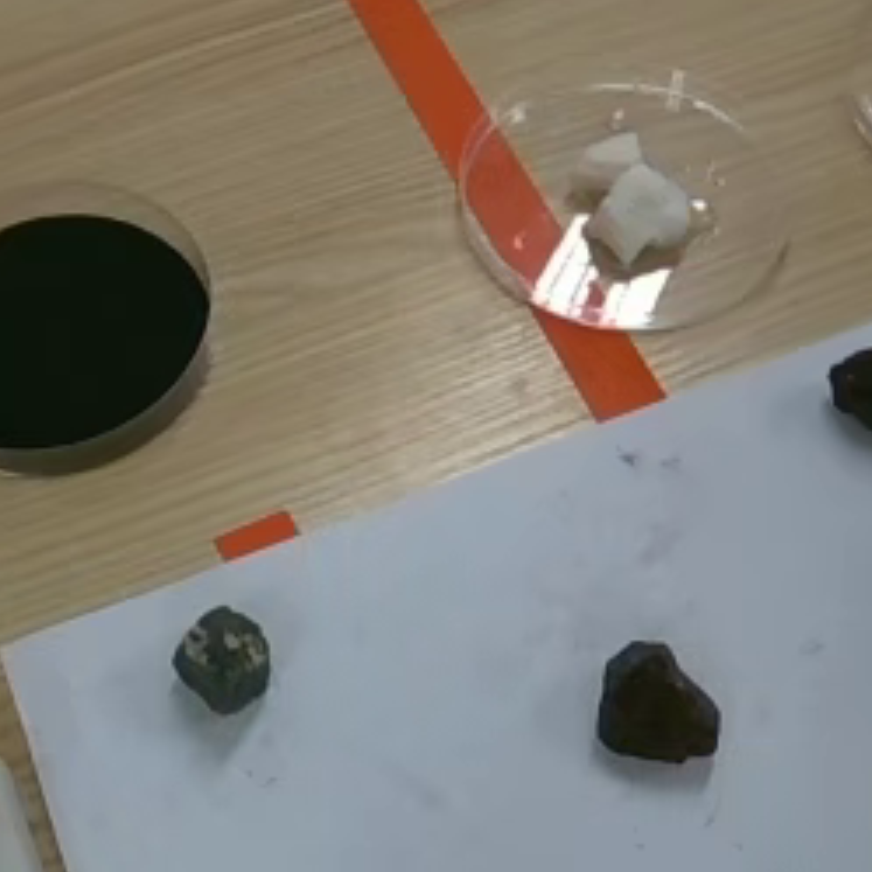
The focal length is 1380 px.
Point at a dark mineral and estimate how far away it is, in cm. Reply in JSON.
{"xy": [656, 716], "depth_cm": 29.8}
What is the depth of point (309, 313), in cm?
37.6
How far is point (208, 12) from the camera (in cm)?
43.7
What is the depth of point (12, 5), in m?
0.443
